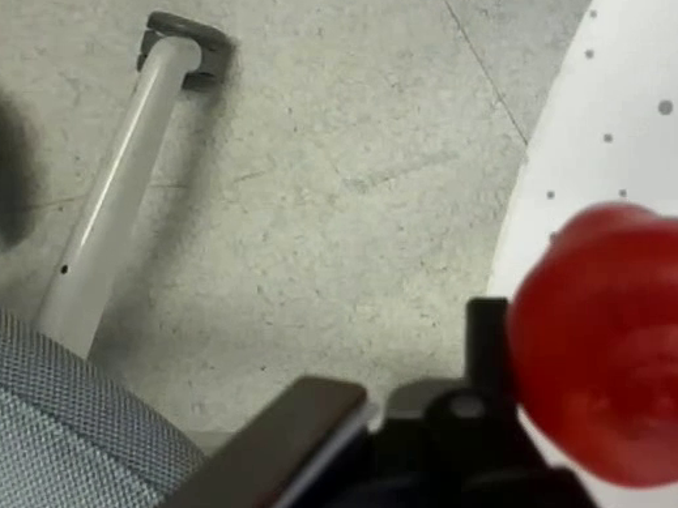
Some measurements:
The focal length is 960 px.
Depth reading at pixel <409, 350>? 77.9 cm
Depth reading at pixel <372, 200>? 76.9 cm
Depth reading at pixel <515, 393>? 13.2 cm
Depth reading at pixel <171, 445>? 36.6 cm
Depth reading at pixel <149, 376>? 85.9 cm
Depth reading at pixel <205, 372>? 84.0 cm
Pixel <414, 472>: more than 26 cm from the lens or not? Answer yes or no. no
